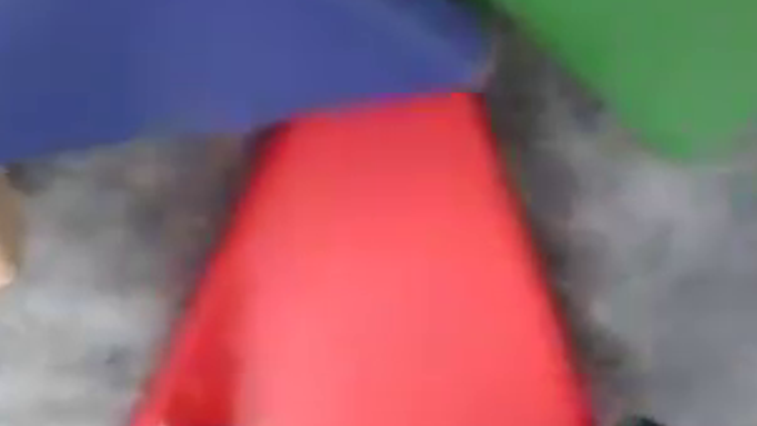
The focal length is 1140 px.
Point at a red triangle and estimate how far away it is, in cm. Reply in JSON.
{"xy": [369, 334], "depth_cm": 11.1}
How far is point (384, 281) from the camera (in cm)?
10.6
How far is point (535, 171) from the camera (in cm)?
10.0
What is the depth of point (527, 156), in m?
0.10
